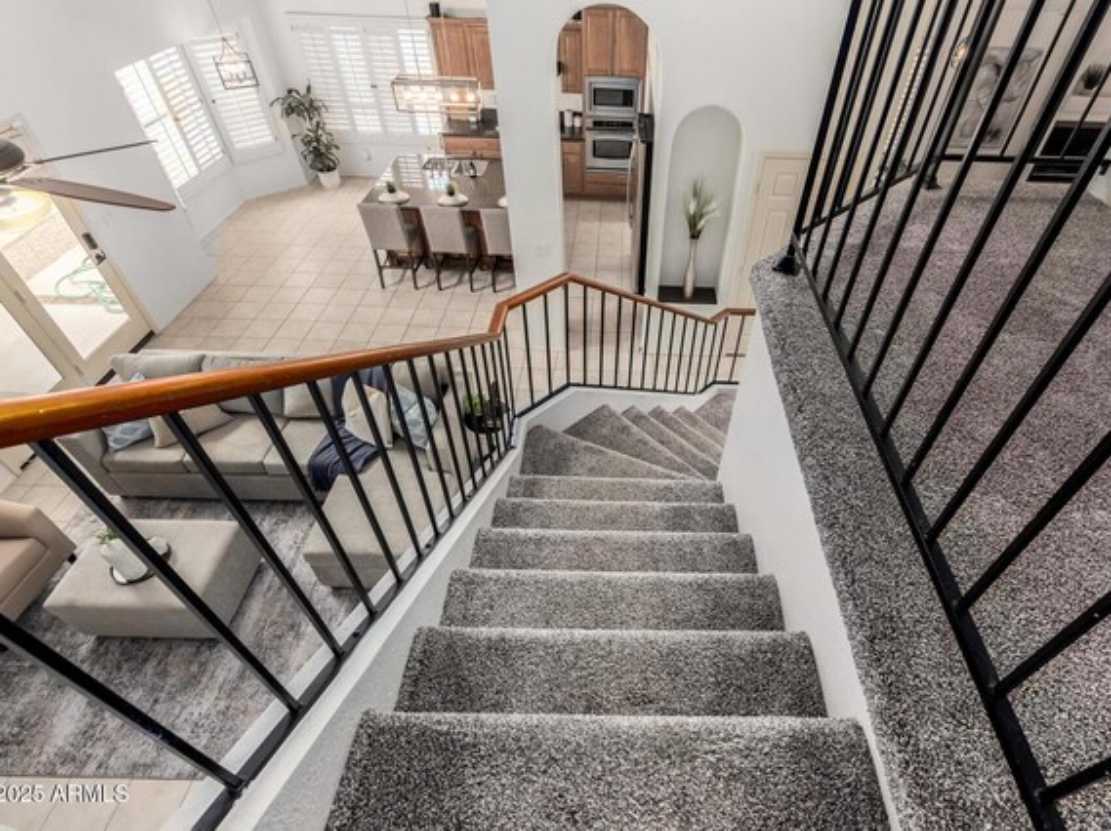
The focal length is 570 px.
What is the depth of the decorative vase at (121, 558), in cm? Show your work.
Opposite edges: (111, 539), (137, 581)
Physical size ≈ 24.6 cm
Size in pixels = √((137 − 111)² + (581 − 539)²) = 49 px
Depth = focal length × physical size / size in pixels = 570 × 24.6 / 49 = 286.2 cm
